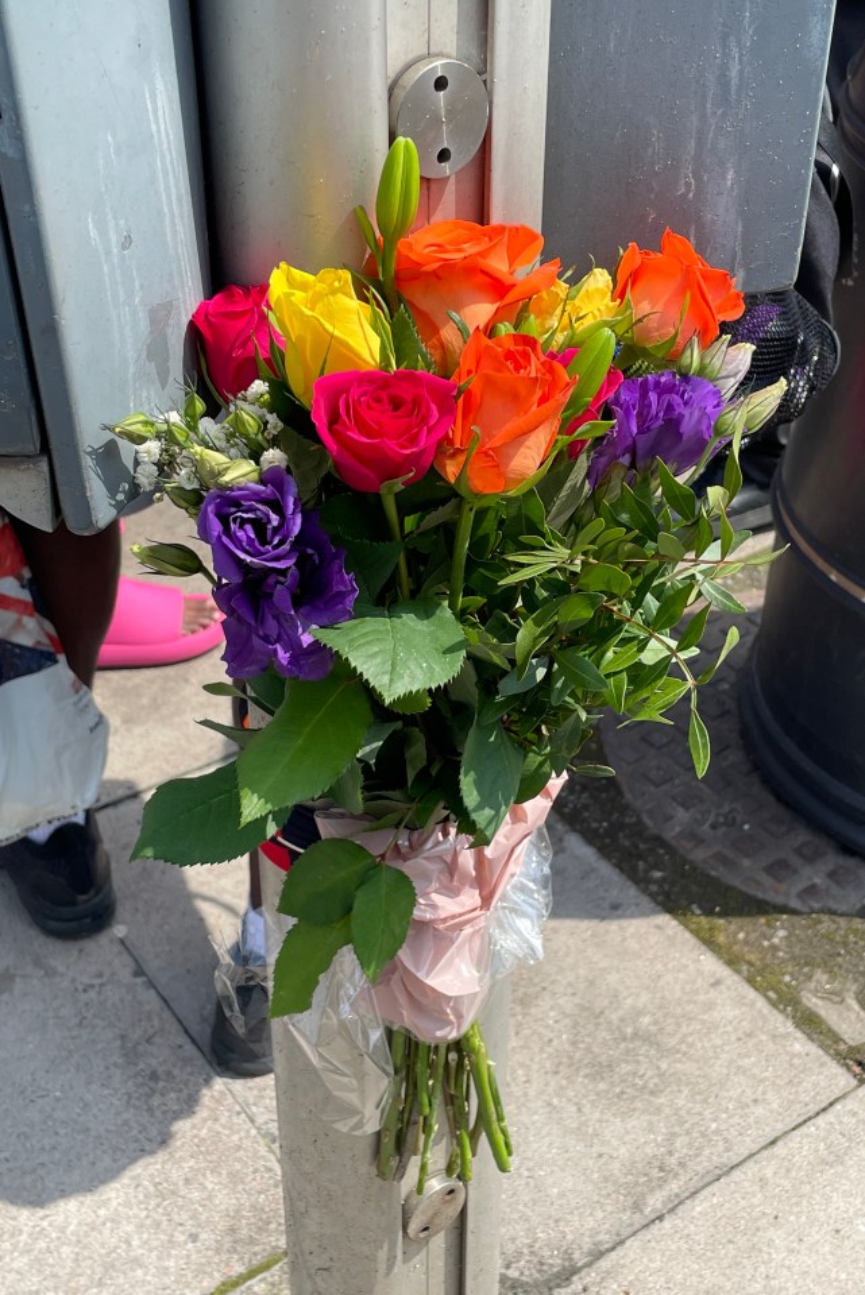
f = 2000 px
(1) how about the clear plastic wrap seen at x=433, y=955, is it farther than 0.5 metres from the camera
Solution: yep
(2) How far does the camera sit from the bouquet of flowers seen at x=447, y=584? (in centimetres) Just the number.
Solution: 99.6
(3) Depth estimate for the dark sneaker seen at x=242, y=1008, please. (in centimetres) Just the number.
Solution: 154.6
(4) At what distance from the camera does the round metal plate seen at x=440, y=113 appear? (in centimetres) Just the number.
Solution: 101.9
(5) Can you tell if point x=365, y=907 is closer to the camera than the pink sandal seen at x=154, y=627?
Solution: yep
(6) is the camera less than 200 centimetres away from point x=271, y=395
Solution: yep
